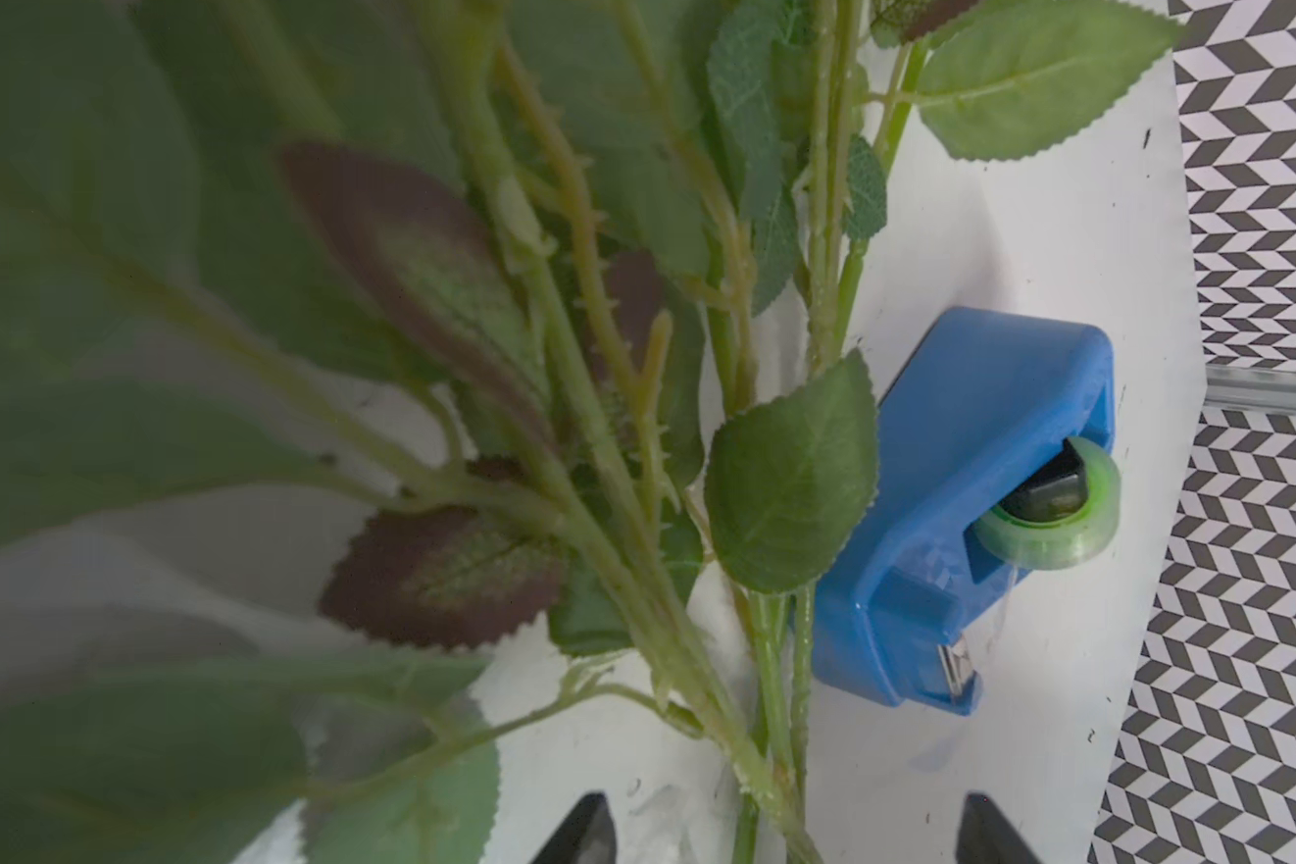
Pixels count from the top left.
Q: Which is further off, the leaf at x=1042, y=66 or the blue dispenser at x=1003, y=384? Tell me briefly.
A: The blue dispenser, I'd say.
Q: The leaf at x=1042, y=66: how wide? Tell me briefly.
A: About 3.0 centimetres across.
